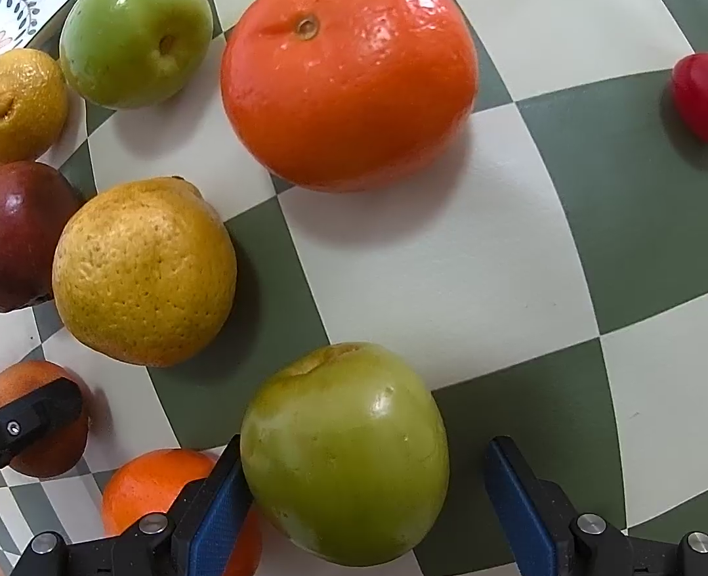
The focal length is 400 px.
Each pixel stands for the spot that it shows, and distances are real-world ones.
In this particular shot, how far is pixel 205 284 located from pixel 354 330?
0.04 metres

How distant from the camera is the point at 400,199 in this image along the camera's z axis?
0.358 ft

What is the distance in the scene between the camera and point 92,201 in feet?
0.29

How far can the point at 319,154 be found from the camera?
81 mm

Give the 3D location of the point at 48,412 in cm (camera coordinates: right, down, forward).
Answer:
(-11.4, 4.1, 11.3)

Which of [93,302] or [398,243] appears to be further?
[398,243]

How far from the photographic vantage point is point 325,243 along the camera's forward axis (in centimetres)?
11.6

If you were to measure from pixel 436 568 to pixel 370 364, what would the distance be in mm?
88

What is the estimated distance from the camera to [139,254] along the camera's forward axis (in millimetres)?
85

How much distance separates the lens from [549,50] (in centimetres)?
9.5

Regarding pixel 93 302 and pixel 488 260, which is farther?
pixel 488 260

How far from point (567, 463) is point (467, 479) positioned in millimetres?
32

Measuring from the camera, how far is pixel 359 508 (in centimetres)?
7.3

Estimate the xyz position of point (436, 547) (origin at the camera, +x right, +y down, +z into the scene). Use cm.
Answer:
(2.7, 8.5, 11.2)

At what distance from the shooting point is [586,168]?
3.74 inches

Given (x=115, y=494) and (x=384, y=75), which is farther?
(x=115, y=494)

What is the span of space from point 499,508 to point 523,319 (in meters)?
0.05

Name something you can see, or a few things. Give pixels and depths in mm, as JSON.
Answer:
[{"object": "big bright orange", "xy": [346, 75], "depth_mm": 70}, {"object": "green apple", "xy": [344, 452], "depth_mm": 73}, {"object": "small orange", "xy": [144, 485], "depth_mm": 100}]
